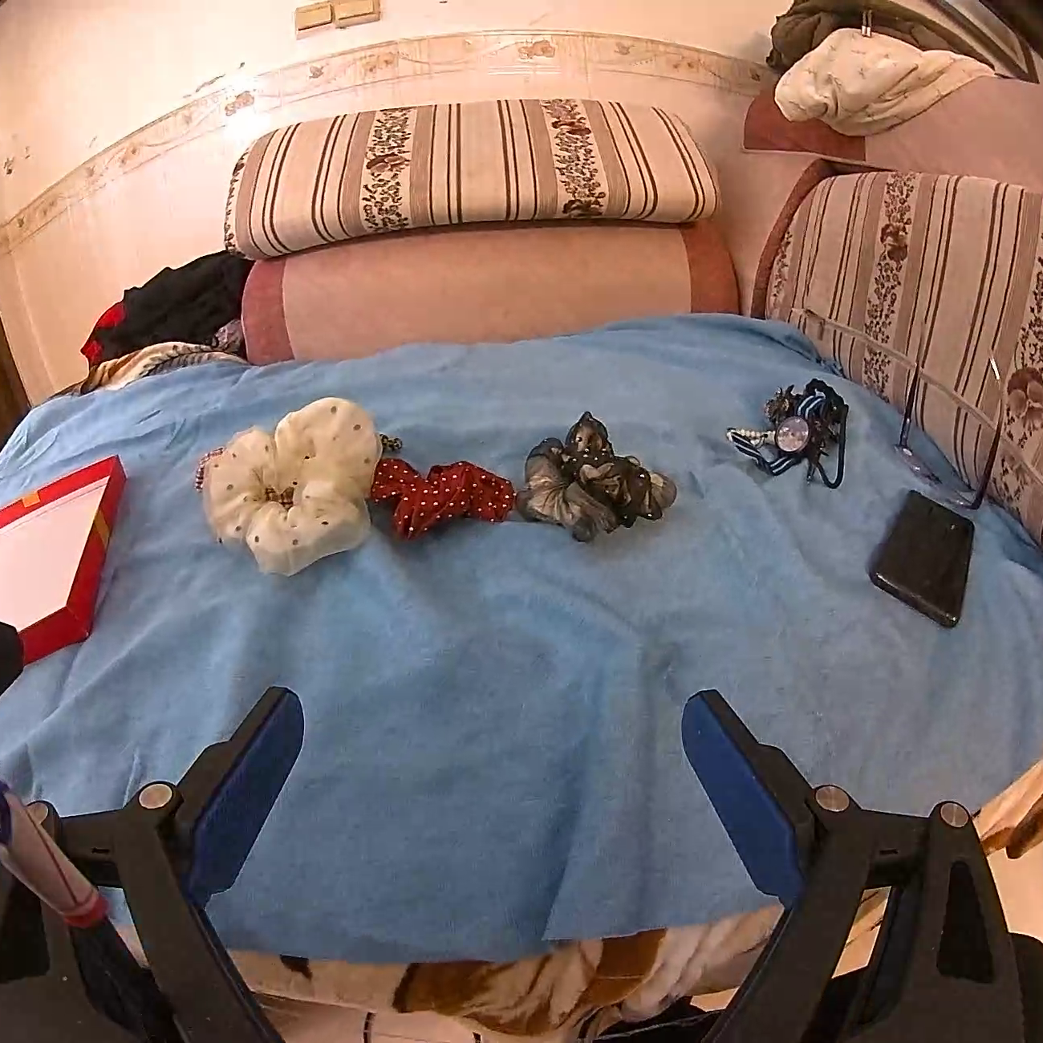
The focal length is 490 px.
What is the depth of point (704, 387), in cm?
48.7
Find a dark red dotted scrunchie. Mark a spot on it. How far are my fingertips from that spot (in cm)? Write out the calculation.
Where the fingertips would meet: pixel (497, 691), depth ≈ 12.9 cm
Dark red dotted scrunchie: pixel (454, 490), depth ≈ 32.0 cm
Forward = object depth - fingertip depth = 32.0 - 12.9 = 19.1 cm
Right of the fingertips ≈ -2.7 cm
Down from the fingertips ≈ -7.9 cm
Distance = √(forward² + right² + down²) = √(19.1² + (-2.7)² + (-7.9)²) = 20.8 cm
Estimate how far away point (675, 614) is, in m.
0.26
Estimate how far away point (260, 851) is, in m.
0.17
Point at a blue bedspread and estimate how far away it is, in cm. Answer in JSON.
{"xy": [494, 791], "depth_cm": 19.8}
